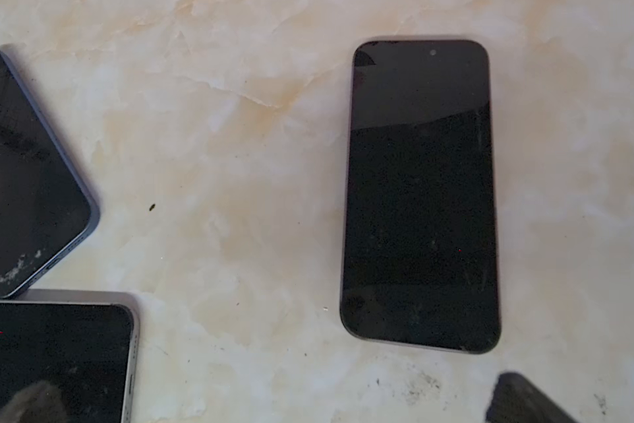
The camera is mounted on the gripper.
Which half of the frame is the worse place to drop a tool that must not touch the dark phone, right or left? -> right
Which way should the gripper move sideways to back away from the dark phone, right or left, from the camera's view? -> left
